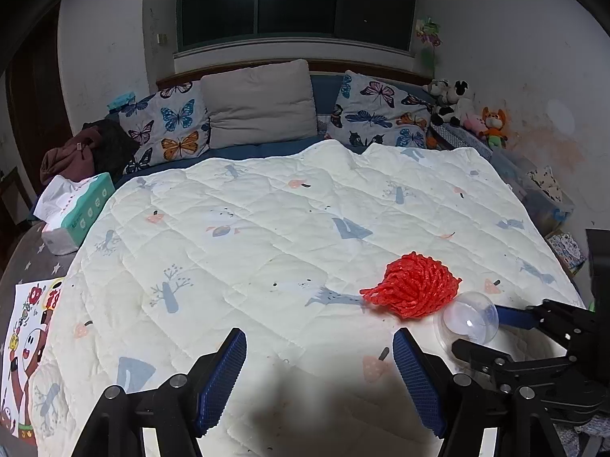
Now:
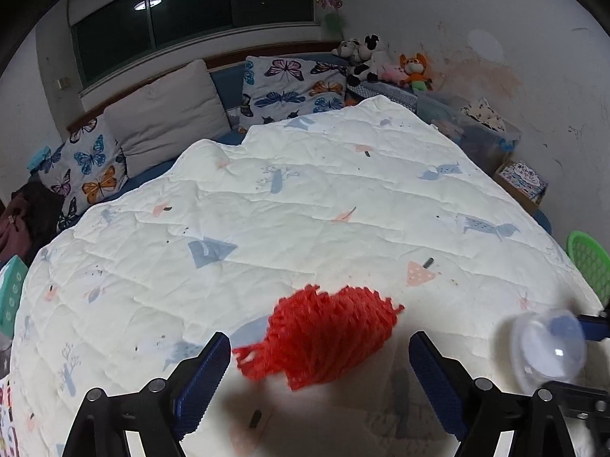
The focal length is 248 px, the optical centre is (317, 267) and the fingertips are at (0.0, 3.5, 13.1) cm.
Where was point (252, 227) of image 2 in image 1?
[383, 223]
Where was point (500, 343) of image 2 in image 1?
[534, 348]
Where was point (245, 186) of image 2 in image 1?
[374, 191]
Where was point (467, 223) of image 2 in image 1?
[523, 265]
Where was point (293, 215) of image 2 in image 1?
[413, 224]
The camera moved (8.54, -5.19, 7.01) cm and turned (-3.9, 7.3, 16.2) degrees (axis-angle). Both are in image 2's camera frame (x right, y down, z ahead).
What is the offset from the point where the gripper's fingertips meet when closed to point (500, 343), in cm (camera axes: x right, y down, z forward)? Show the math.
Same point in image 1: (534, 348)
Lens distortion: too large to triangulate
Depth by eye ≈ 15.2 cm
Right of the camera ≈ 14.7 cm
Down from the camera ≈ 6.1 cm
Offset = (right, down, depth) − fingertips = (14.7, 6.1, 15.2) − (0.0, 3.5, 13.1) = (14.7, 2.6, 2.1) cm
Between the fingers? no
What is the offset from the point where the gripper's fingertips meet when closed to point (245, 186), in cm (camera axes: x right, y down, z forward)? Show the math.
Same point in image 1: (374, 191)
Lens distortion: too large to triangulate
Depth by eye ≈ 26.6 cm
Right of the camera ≈ -8.3 cm
Down from the camera ≈ -9.4 cm
Offset = (right, down, depth) − fingertips = (-8.3, -9.4, 26.6) − (0.0, 3.5, 13.1) = (-8.3, -12.9, 13.5) cm
Between the fingers? no
